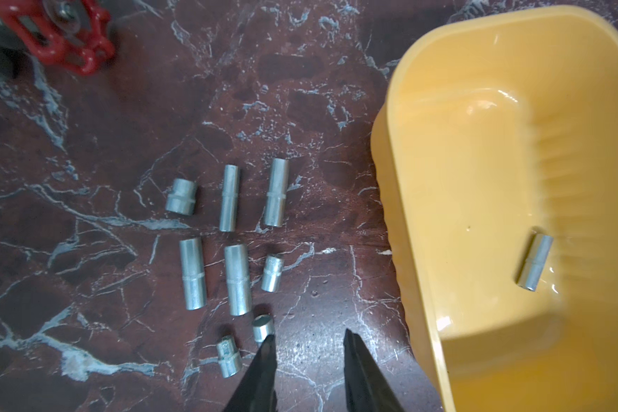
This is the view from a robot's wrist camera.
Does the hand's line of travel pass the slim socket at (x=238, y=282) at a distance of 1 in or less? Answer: No.
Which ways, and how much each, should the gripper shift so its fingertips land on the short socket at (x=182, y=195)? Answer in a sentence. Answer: The move is 3.6 in to the left, 0.8 in up and 3.6 in forward.
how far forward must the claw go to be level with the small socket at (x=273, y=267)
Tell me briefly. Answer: 3.0 in or so.
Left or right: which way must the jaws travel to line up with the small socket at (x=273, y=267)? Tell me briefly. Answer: left
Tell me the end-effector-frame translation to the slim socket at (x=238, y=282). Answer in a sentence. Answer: You'd move 2.1 in to the left, 1.3 in down and 2.7 in forward.
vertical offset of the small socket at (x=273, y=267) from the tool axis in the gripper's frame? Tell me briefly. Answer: Move 1.1 in down.
